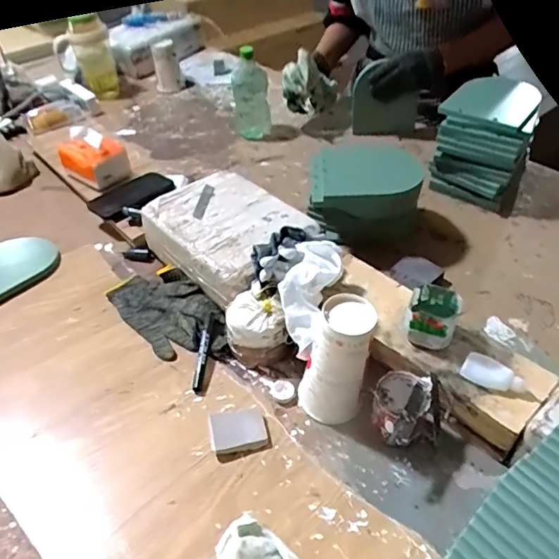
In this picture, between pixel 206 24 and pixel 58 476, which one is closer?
pixel 58 476

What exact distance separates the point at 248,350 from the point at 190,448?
16.3 centimetres

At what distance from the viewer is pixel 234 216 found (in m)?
0.832

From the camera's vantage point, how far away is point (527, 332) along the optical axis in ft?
2.497

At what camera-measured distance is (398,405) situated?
0.593m

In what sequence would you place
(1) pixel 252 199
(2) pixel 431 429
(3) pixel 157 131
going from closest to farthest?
(2) pixel 431 429
(1) pixel 252 199
(3) pixel 157 131

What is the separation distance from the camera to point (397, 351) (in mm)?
649

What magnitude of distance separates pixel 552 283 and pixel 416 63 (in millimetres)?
528

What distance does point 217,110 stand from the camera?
130.2cm

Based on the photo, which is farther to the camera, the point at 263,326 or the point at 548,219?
the point at 548,219

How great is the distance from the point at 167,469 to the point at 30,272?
0.465m

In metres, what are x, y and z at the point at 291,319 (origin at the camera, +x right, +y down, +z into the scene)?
(0.016, 0.052, 0.639)

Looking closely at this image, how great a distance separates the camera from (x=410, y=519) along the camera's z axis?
0.564 m

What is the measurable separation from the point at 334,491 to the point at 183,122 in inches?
41.27

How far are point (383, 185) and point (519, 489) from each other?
520 mm

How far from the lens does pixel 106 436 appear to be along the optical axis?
630 millimetres

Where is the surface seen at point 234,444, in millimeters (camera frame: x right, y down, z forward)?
(-56, 205, 618)

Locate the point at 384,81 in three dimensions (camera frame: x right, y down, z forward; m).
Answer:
(0.221, -0.416, 1.044)

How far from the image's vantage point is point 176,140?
1.194 metres

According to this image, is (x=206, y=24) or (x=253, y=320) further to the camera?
(x=206, y=24)

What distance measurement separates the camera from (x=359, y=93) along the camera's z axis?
3.607ft

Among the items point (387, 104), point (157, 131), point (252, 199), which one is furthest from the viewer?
point (157, 131)

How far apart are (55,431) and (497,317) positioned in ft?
2.156
